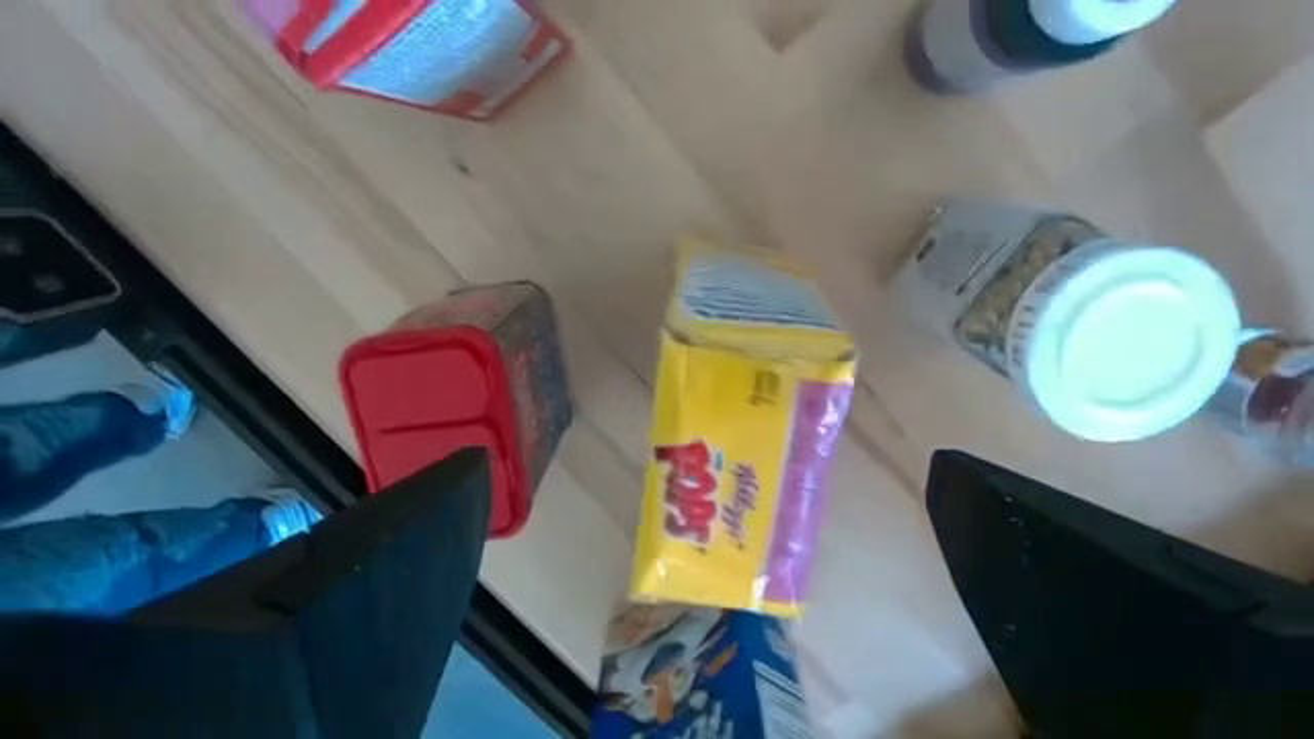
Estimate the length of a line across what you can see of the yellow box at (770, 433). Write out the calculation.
True size ≈ 3.9 cm
Edges: (651, 419), (836, 442)
Apparent size = √((836 − 651)² + (442 − 419)²) = 186 px
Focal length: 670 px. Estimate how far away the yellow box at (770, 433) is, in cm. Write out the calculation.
Depth = focal length × true size / apparent size = 670 × 3.9 / 186 = 14.0 cm
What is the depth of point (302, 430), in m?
0.286
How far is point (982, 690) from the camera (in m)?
0.302
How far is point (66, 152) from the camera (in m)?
0.258
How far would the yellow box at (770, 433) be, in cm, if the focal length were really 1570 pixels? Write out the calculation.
Depth = focal length × true size / apparent size = 1570 × 3.9 / 186 = 32.9 cm
